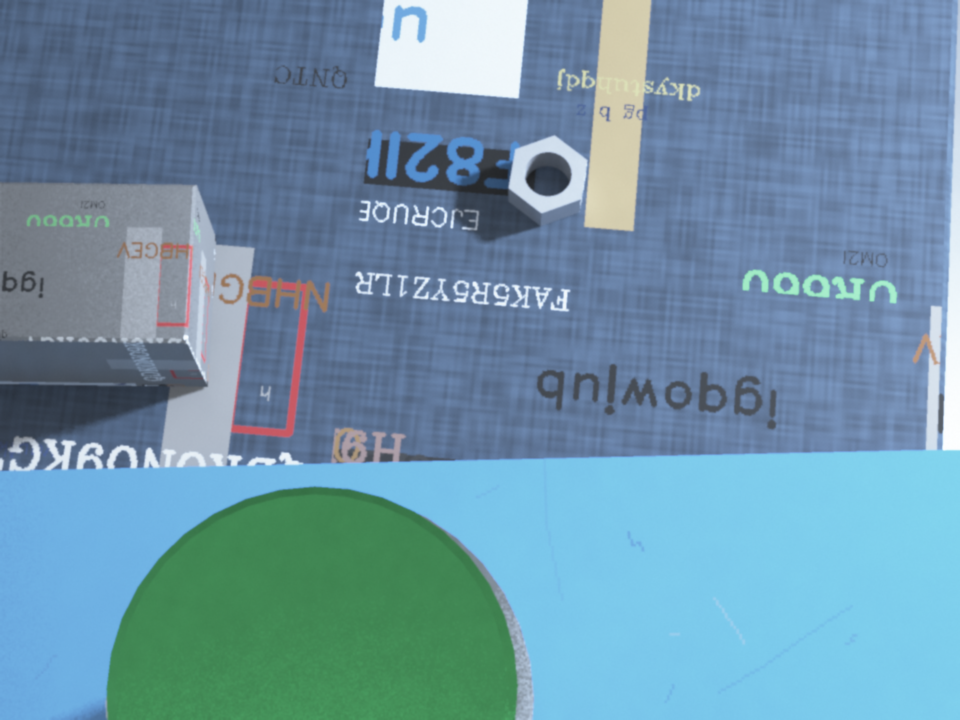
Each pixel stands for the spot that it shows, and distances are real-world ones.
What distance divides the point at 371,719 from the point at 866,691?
0.192m

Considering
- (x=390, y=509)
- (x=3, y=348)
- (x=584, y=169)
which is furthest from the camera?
(x=584, y=169)

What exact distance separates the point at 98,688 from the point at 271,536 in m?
0.162

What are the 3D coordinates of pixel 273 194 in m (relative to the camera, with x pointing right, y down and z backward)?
(-0.055, -0.044, -0.581)

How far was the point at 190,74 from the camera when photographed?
0.591 metres

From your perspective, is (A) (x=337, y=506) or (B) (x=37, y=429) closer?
(A) (x=337, y=506)

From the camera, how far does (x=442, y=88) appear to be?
589 millimetres

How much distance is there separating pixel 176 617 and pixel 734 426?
210 millimetres

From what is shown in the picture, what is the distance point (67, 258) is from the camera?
0.533m

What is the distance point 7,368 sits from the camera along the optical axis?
552 millimetres

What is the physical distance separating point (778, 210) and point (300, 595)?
0.231 m

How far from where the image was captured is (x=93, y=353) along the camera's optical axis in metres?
0.537

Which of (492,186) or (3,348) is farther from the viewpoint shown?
(492,186)

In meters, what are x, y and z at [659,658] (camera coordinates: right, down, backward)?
(0.045, 0.075, -0.543)

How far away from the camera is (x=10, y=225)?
536 mm

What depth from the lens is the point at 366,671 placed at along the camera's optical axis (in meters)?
0.391

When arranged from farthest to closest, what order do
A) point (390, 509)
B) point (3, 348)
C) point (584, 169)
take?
point (584, 169) > point (3, 348) > point (390, 509)

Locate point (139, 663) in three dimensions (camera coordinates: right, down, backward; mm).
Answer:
(-61, 55, -391)

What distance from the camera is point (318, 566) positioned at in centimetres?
39.6

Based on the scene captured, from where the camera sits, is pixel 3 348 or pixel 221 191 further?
pixel 221 191

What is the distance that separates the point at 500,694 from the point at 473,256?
0.206 meters

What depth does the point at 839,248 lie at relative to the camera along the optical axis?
0.576 m

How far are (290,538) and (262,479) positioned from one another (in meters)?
0.160
